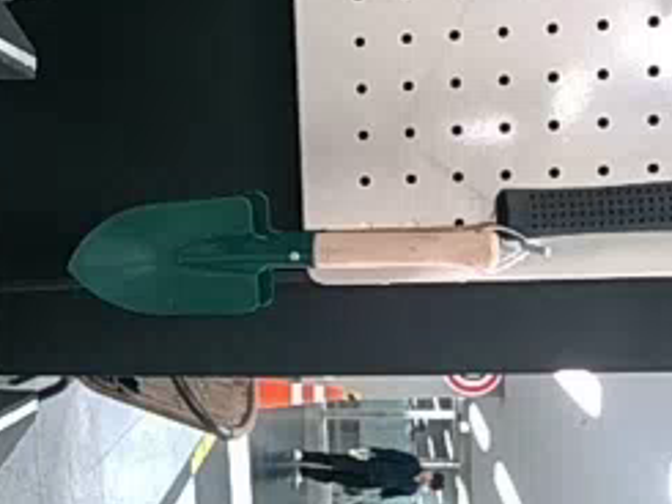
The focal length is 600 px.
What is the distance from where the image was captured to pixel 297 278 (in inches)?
16.04

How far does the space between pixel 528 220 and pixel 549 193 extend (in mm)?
19

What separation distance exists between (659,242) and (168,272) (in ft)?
0.947

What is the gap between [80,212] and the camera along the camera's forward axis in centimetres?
41.4

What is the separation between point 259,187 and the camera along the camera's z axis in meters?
0.397

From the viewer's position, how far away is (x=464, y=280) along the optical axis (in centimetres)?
39.9

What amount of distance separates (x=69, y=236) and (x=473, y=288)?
0.285 metres

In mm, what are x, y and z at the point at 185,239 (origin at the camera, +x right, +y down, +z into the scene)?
(-79, -7, 306)

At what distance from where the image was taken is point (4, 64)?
0.453 feet

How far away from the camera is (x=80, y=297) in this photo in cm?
42.1

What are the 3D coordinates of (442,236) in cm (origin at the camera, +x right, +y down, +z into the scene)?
(5.2, -0.8, 30.0)

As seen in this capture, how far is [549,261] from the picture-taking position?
0.377m

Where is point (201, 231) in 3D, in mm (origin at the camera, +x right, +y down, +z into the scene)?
(-70, -11, 304)

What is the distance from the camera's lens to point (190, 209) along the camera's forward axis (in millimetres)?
307

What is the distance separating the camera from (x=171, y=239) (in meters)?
0.308
